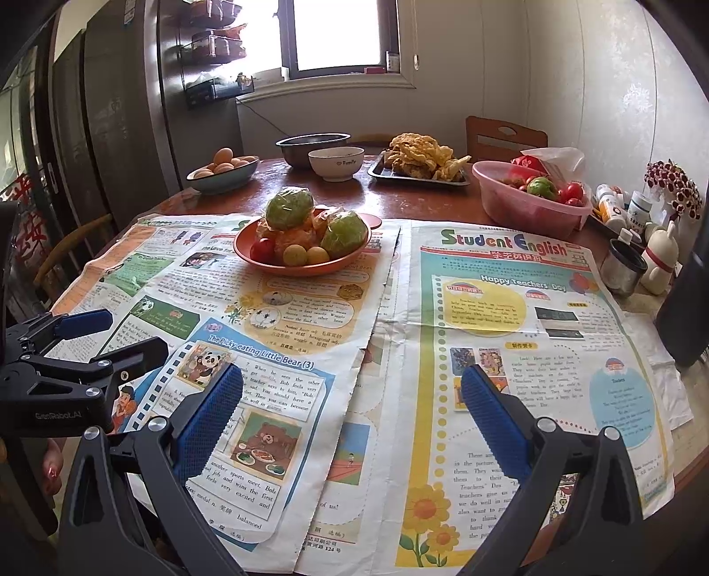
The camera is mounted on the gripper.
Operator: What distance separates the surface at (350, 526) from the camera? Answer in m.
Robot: The surface at (350, 526) sits about 0.105 m away.
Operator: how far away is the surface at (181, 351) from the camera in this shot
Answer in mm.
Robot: Looks like 199 mm.
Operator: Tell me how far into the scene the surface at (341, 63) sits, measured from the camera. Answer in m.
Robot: Approximately 1.031 m.
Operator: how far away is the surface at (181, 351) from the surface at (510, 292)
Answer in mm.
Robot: Approximately 315 mm.
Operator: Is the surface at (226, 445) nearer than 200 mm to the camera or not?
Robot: Yes.
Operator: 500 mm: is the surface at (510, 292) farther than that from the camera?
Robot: No.
